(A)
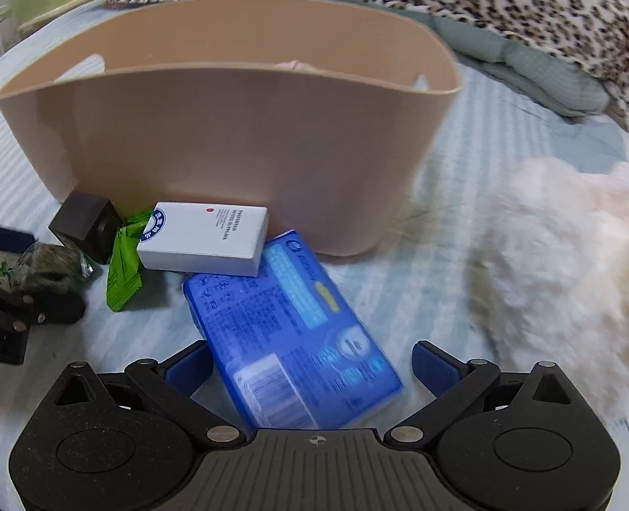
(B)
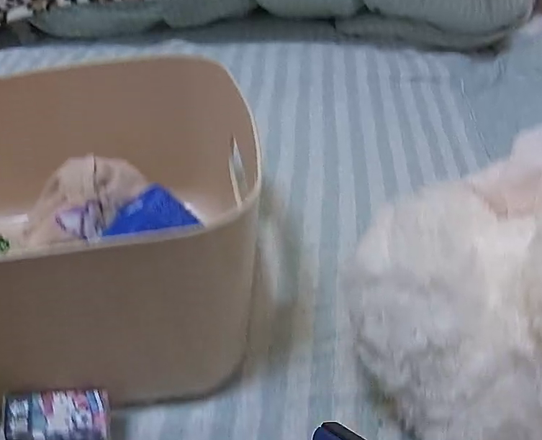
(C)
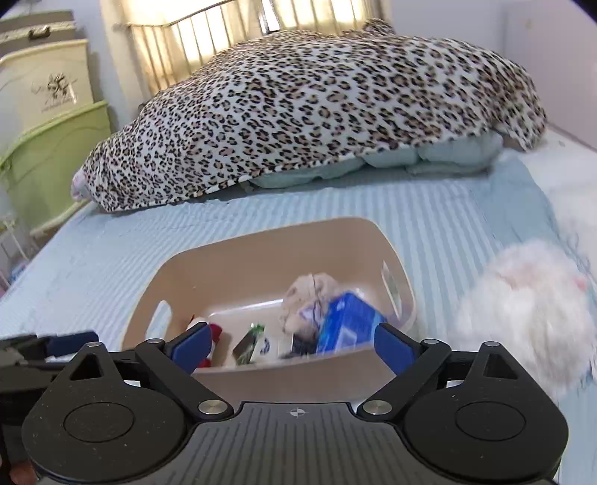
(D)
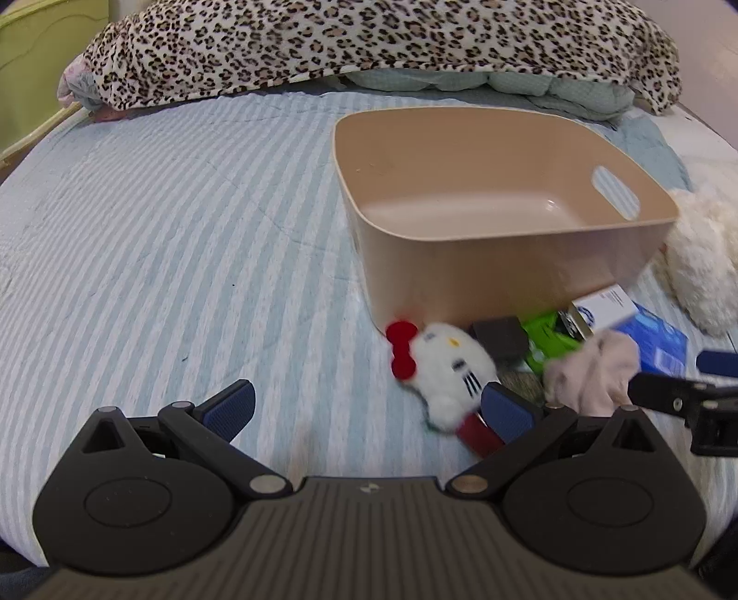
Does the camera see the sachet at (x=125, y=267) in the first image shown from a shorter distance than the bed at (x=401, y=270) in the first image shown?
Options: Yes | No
Yes
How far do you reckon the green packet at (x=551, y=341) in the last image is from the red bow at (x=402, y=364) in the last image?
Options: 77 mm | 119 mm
119 mm
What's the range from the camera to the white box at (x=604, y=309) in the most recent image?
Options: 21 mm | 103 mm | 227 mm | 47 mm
227 mm
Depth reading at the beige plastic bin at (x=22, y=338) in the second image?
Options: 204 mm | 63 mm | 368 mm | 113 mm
204 mm
